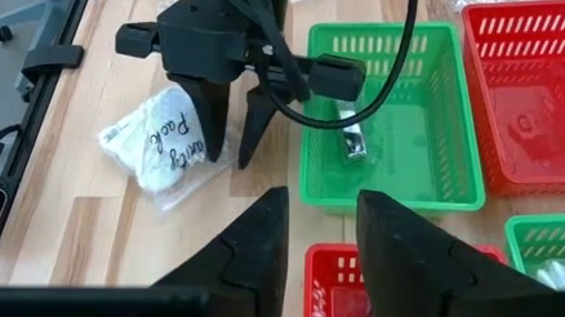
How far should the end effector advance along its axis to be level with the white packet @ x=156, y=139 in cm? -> 21.6 centimeters
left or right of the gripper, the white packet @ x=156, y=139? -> Left
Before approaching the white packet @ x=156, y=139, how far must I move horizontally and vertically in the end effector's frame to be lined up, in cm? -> 11.2 centimeters left, 6.9 centimeters down
